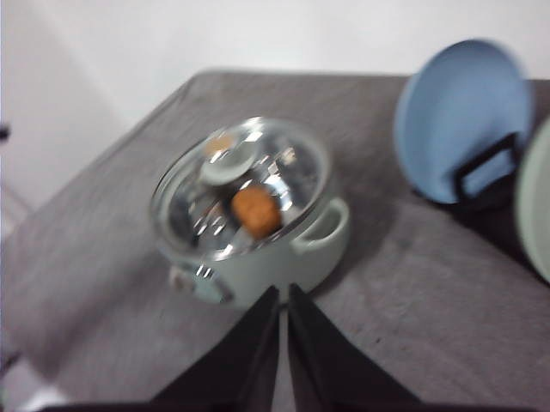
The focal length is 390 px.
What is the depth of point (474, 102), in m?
0.49
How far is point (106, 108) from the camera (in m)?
1.59
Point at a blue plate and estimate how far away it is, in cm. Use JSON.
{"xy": [468, 99], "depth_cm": 49.2}
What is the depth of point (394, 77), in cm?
78.9
